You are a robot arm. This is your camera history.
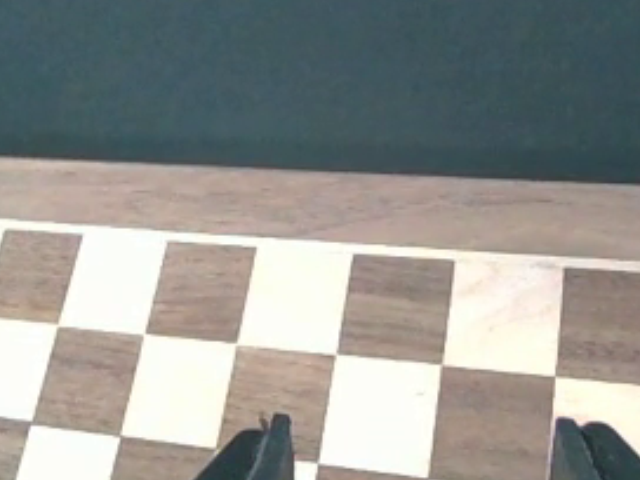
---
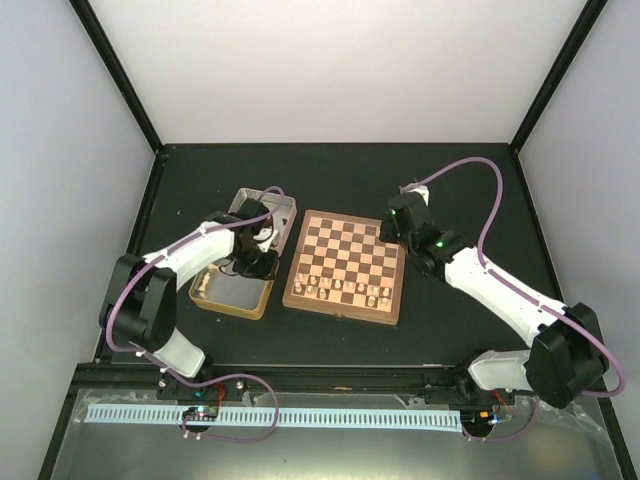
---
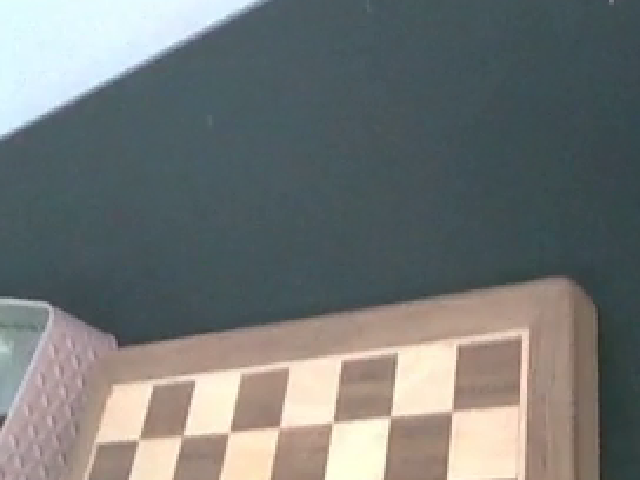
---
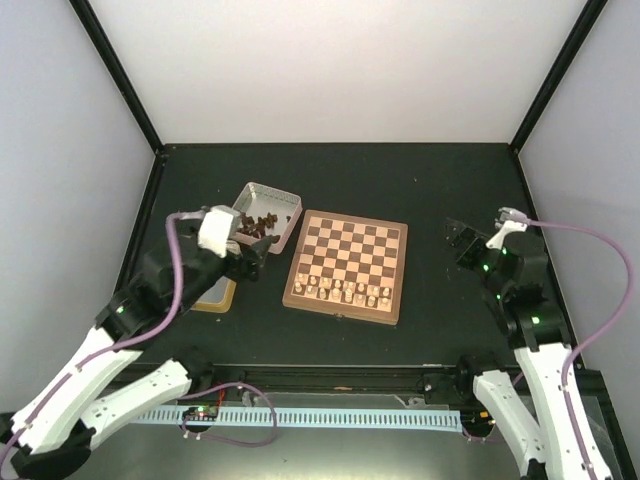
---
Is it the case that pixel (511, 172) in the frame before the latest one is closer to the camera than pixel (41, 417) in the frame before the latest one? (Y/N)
Y
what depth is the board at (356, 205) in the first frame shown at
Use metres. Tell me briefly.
Around 0.276 m.
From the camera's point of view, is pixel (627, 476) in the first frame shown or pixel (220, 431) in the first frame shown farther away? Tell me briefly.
Pixel (220, 431) in the first frame shown.
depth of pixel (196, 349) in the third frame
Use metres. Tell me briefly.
It's 0.501 m away.
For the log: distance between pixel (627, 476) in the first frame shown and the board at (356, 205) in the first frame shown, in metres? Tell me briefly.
0.202 m
